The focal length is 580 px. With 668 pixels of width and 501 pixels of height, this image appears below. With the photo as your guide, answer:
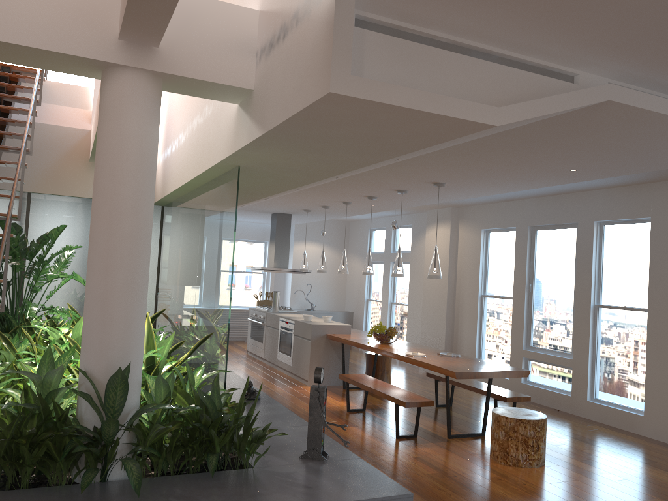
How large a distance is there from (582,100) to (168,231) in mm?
5088

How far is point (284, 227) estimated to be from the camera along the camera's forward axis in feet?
32.8

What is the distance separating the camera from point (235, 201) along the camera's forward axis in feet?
13.7

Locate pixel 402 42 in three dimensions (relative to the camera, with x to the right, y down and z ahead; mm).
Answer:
(319, -966, 2681)

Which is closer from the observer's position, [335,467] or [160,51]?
[160,51]

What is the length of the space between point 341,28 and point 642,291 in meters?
5.41

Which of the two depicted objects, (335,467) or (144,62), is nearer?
(144,62)

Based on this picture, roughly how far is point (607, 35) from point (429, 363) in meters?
3.65

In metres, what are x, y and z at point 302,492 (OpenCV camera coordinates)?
(-0.17, 1.27, 3.04)

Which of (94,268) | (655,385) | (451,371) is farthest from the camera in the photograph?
(655,385)

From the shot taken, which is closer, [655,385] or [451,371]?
[451,371]

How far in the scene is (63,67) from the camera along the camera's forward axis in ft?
10.5

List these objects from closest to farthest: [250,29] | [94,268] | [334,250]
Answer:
[94,268]
[250,29]
[334,250]

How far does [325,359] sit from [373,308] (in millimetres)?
4058

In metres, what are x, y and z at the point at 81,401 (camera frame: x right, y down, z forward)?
(-1.35, 0.81, 3.09)

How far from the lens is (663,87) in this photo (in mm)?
3341

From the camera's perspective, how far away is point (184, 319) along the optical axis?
5584mm

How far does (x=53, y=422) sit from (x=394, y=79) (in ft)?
7.96

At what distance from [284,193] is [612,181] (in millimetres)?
3582

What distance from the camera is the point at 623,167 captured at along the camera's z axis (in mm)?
4728

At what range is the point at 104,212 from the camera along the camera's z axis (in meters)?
3.10

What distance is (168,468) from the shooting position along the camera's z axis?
3.37 meters

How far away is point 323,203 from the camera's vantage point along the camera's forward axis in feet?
27.3
